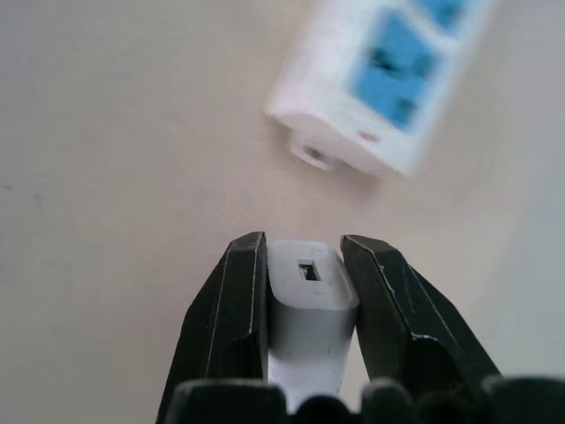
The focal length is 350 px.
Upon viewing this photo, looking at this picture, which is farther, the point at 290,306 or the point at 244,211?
the point at 244,211

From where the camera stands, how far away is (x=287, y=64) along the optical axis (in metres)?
0.154

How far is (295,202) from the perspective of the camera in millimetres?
173

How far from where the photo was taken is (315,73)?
14.1cm

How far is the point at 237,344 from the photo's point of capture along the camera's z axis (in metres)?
0.061

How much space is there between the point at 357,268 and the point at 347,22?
102 millimetres

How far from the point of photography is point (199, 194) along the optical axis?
0.482ft

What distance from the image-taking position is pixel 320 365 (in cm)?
8.6

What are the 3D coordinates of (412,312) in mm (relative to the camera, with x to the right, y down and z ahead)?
(25, 19, 64)

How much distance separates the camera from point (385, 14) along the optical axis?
135 mm

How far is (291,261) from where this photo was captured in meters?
0.095

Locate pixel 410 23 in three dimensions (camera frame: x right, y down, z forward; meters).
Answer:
(0.054, -0.078, 0.142)

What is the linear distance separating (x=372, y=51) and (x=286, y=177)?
0.065 meters

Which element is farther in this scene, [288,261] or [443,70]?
[443,70]

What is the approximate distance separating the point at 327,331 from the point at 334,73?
9.4 cm

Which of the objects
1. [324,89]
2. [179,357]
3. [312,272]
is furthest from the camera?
[324,89]

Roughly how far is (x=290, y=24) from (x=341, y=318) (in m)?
0.128
